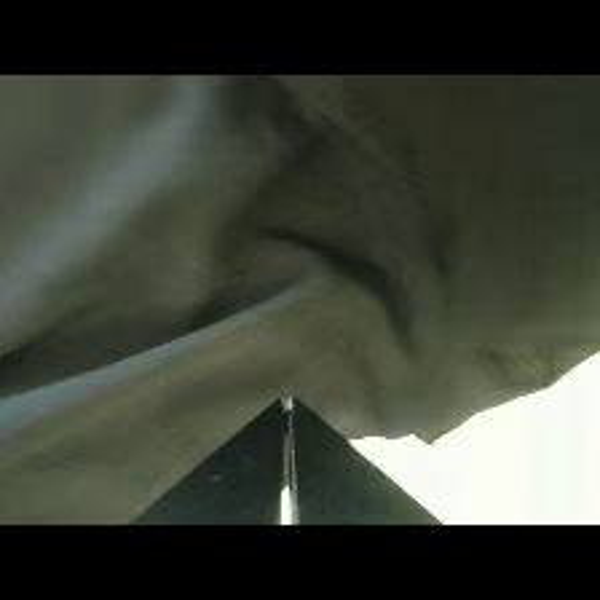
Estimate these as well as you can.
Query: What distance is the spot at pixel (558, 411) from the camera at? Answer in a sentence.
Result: The estimated depth of the spot at pixel (558, 411) from the camera is 27.4 cm.
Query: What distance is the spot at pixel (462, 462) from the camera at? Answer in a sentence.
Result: The estimated depth of the spot at pixel (462, 462) from the camera is 26.4 cm.
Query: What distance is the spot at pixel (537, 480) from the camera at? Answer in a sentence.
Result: The estimated depth of the spot at pixel (537, 480) from the camera is 27.3 cm.
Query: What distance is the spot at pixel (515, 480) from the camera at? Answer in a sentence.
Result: The estimated depth of the spot at pixel (515, 480) from the camera is 27.0 cm.
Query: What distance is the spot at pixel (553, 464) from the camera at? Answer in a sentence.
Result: The estimated depth of the spot at pixel (553, 464) from the camera is 27.5 cm.
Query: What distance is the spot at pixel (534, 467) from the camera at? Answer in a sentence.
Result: The estimated depth of the spot at pixel (534, 467) from the camera is 27.2 cm.
